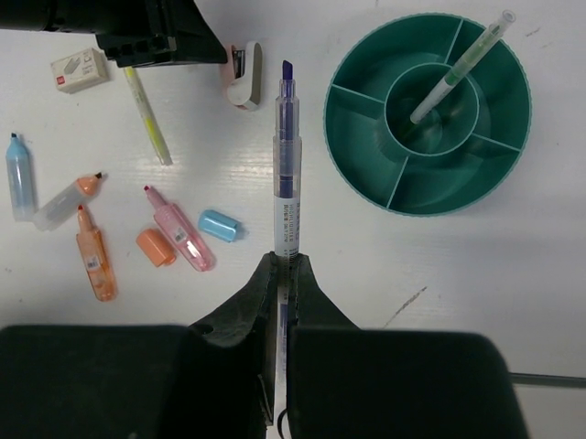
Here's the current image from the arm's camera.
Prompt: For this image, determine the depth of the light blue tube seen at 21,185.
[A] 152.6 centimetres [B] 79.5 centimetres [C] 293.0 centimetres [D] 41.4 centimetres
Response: [D] 41.4 centimetres

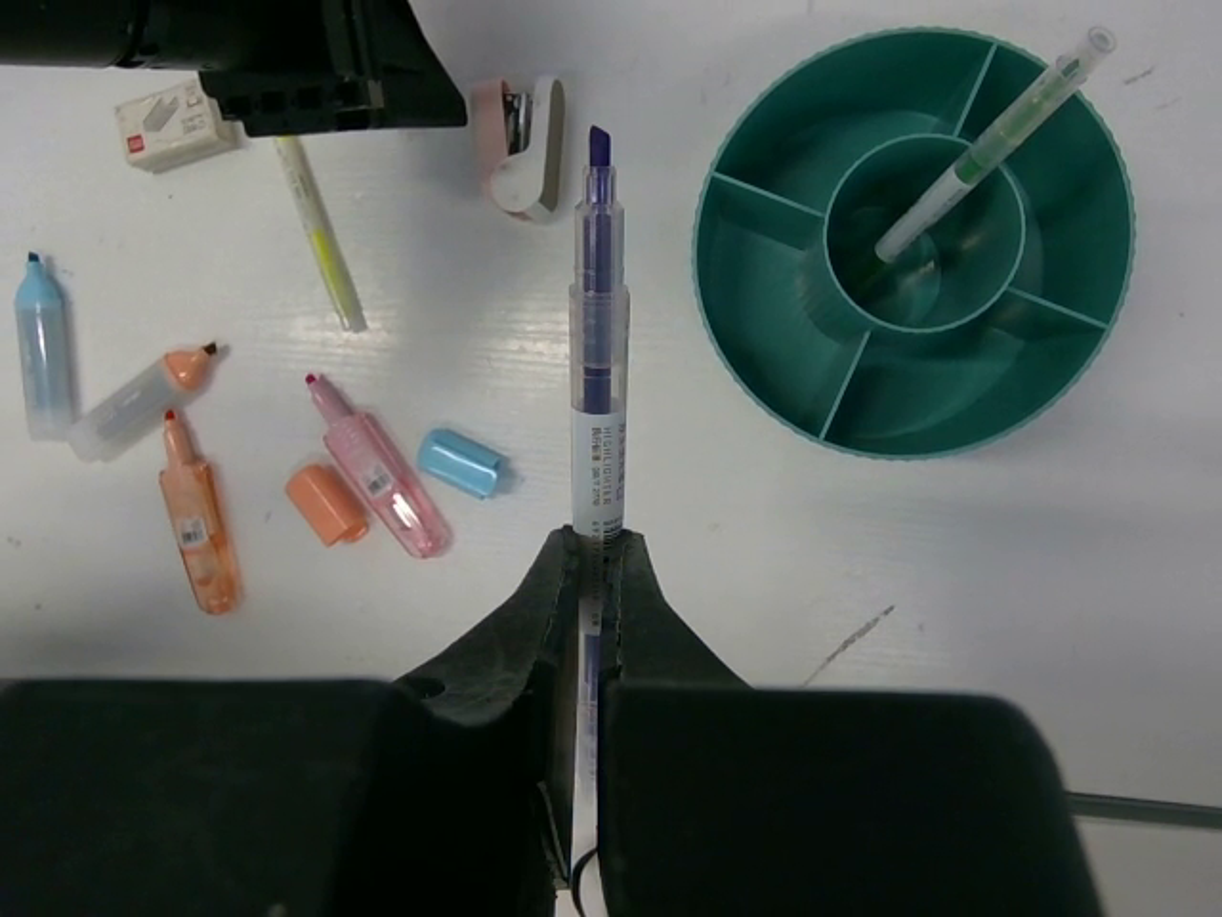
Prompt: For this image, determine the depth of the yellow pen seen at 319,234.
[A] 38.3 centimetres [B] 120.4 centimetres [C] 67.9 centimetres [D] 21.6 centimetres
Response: [A] 38.3 centimetres

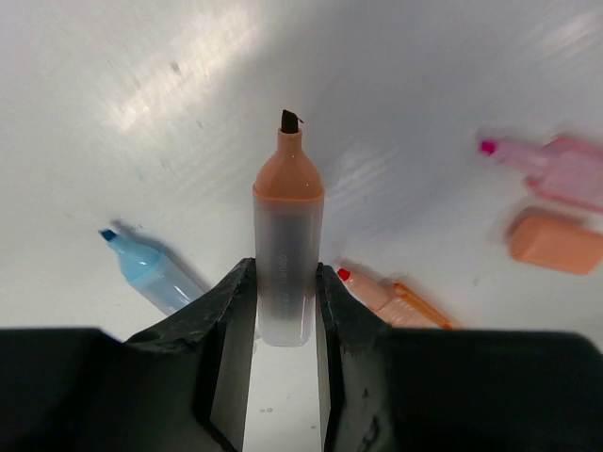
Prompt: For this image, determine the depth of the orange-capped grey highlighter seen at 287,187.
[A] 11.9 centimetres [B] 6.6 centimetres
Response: [A] 11.9 centimetres

